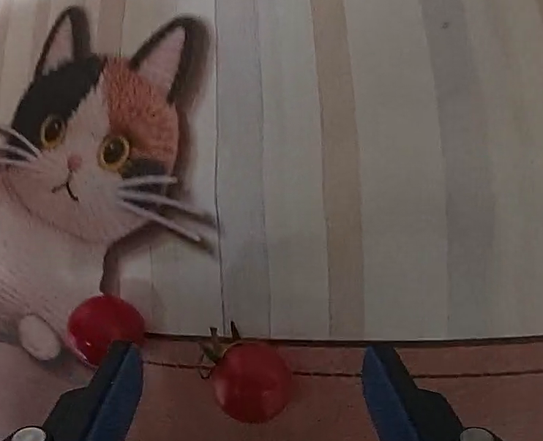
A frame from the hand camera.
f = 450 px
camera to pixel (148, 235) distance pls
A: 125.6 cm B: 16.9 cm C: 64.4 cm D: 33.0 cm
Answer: B
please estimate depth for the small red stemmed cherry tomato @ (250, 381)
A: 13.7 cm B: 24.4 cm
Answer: A
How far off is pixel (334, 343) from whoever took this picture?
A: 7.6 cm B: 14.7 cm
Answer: B
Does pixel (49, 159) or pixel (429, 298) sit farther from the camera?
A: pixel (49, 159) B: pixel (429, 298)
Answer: A
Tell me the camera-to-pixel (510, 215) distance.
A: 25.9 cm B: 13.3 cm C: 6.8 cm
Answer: B
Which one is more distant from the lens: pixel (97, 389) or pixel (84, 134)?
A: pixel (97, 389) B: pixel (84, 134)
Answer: B
